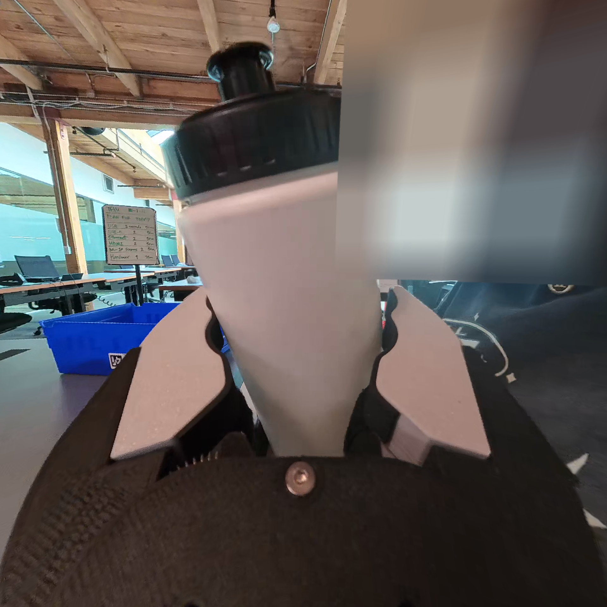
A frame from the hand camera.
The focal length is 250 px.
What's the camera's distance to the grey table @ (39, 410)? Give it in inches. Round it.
Estimated at 14 in.
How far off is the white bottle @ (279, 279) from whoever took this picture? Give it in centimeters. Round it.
Around 8 cm.
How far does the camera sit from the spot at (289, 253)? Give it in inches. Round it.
I'd say 3 in.
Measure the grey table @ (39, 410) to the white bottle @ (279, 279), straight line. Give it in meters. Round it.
They're about 0.48 m apart.
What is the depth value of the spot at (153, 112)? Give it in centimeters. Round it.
It's 368 cm away.
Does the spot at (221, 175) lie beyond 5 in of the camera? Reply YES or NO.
NO.
